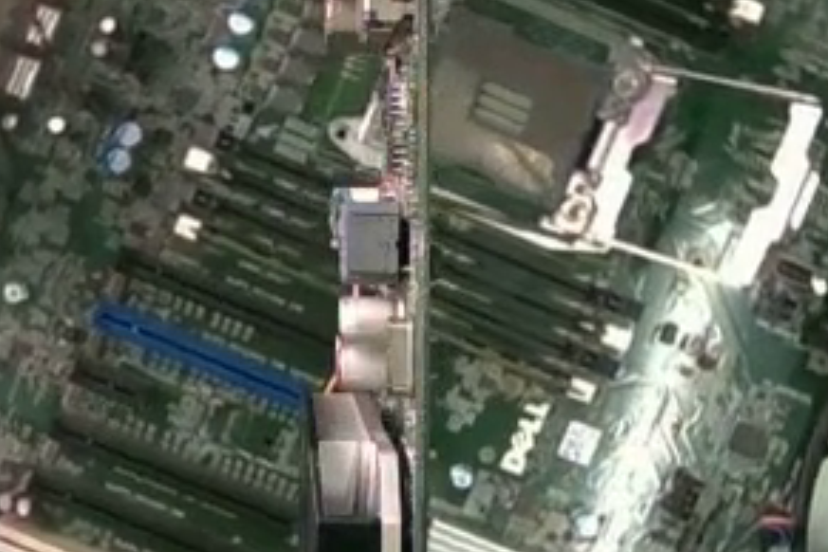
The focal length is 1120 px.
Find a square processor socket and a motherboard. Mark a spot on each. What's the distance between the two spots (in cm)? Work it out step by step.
Square processor socket: at (513, 103), depth ~ 37.7 cm
Motherboard: at (690, 106), depth ~ 37.8 cm
Difference across the image ~ 6.0 cm
Depth difference = 37.8 - 37.7 = 0.1 cm
Total distance = sqrt(difference across the image**2 + depth difference**2) = sqrt(6.0**2 + 0.1**2) = 6.0 cm
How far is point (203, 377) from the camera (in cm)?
38.3
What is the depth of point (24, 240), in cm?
38.4
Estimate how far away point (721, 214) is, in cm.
37.9
